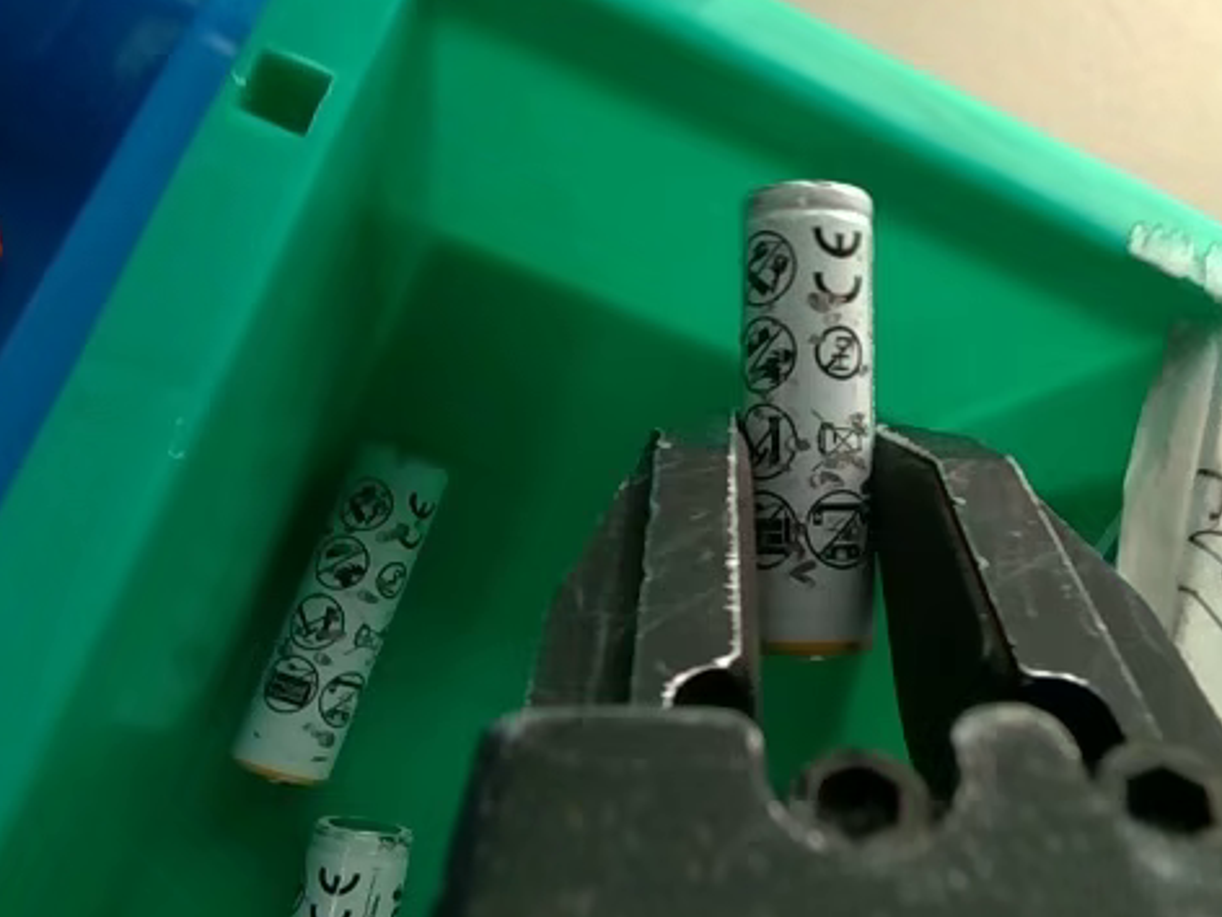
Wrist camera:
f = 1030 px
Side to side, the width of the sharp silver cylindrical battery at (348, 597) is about 0.014 m.
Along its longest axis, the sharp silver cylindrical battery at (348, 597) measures 0.050 m.
